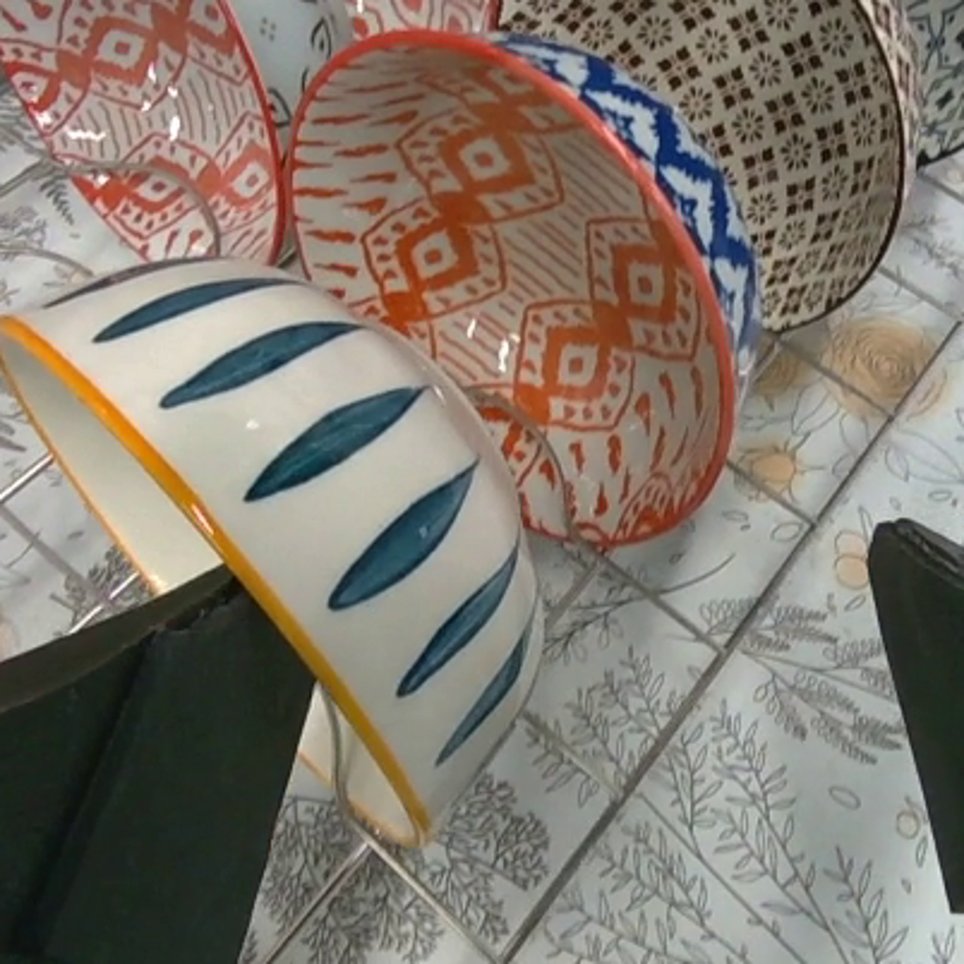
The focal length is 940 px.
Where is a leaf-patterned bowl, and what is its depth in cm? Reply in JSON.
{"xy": [233, 423], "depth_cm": 12.3}
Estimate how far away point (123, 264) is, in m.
0.32
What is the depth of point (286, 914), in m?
0.22
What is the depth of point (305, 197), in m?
0.22
